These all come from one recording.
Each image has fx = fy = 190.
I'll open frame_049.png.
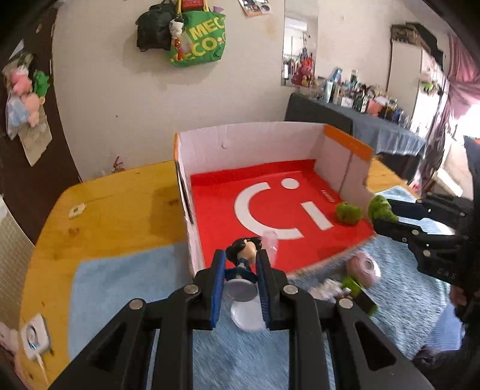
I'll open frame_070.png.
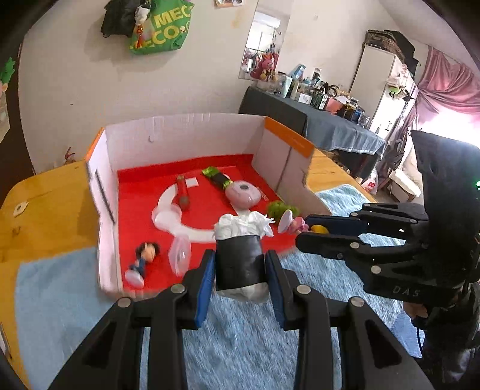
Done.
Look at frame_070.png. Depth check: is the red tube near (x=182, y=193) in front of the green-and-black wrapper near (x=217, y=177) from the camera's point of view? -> yes
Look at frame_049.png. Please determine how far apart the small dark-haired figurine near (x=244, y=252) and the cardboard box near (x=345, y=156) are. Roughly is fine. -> 27 centimeters
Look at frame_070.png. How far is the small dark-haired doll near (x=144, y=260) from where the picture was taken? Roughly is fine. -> 17 centimeters
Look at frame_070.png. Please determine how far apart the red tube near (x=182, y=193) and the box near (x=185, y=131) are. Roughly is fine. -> 10 centimeters
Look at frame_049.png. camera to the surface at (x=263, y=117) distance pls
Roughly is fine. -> 126 centimeters
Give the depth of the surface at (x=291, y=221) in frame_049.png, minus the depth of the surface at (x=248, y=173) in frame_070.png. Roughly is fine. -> -8 centimeters
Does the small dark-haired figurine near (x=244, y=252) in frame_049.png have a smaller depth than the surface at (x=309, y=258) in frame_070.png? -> yes
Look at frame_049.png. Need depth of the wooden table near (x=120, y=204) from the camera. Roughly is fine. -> 30 centimeters
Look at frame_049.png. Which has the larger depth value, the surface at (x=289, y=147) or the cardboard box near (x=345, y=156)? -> the surface at (x=289, y=147)
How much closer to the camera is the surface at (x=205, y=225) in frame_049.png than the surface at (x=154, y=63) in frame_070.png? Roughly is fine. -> 53 centimeters
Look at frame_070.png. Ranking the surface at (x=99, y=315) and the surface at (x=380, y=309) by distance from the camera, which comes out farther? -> the surface at (x=380, y=309)
